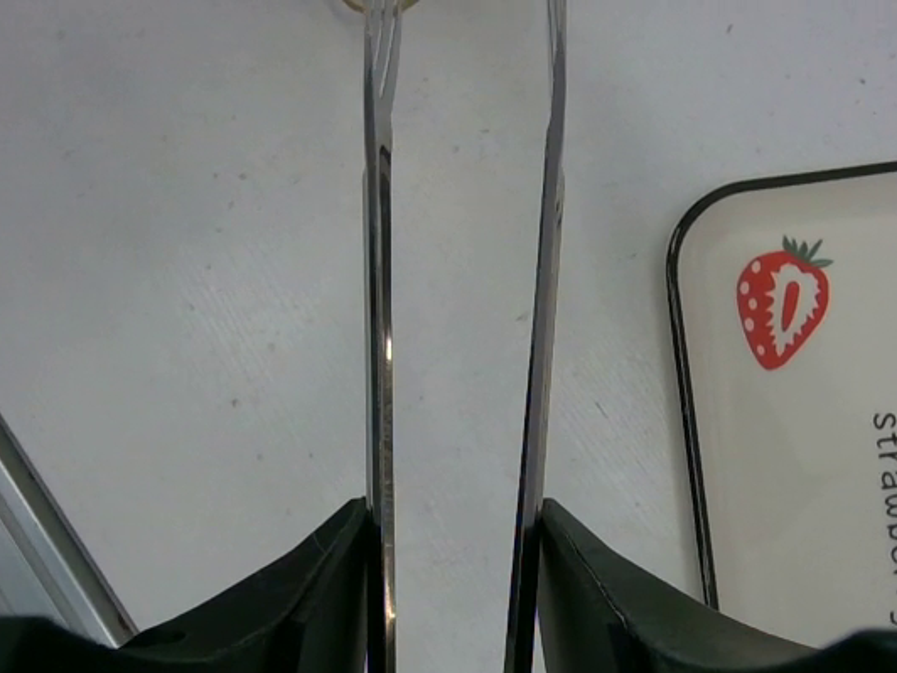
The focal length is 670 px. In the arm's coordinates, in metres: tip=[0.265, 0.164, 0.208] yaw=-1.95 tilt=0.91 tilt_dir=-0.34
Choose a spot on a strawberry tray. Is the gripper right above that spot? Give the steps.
Strawberry tray: pixel (827, 294)
Where the gripper would land: (481, 459)
Offset right in the picture ≈ 0.176 m
Offset up in the picture ≈ 0.084 m
Picture right, in the arm's axes = (cos(yaw), sin(yaw)) = (cos(-1.95), sin(-1.95)) = (-0.370, -0.929)
Picture up, in the arm's axes = (-sin(yaw), cos(yaw)) = (0.929, -0.370)
Move = offset right × picture right + offset up × picture up = 0.176 × (-0.370, -0.929) + 0.084 × (0.929, -0.370) = (0.013, -0.195) m
Goal = tip + move = (0.265, 0.164) + (0.013, -0.195) = (0.278, -0.031) m
Distance to move = √(0.013² + (-0.195)²) = 0.195 m
Lined up (within 0.02 m)? 0.195 ≥ 0.02, so no
